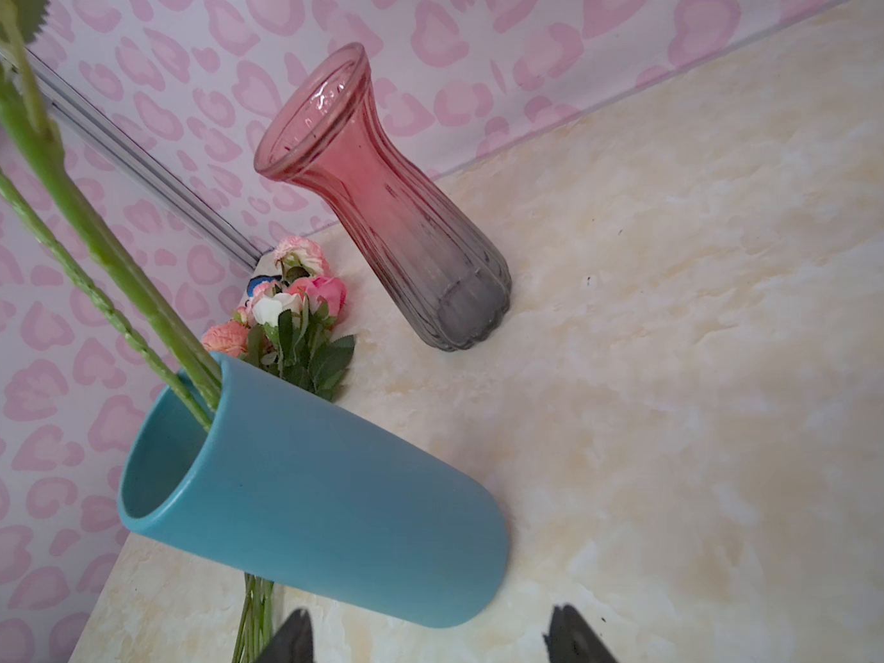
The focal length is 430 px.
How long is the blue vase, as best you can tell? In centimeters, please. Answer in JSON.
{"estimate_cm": 21.8}
